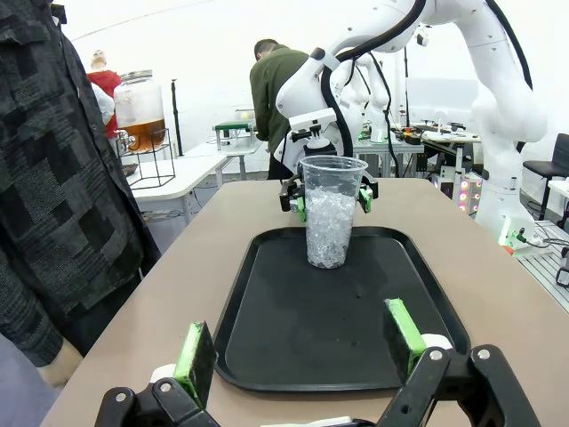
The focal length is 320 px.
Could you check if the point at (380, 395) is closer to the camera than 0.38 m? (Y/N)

Y

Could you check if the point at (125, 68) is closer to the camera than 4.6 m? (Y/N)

Y

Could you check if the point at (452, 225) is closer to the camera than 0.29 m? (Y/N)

N

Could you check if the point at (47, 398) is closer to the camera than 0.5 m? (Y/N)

N

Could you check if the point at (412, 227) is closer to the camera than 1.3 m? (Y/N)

Y

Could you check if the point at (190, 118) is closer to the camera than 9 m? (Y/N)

Y

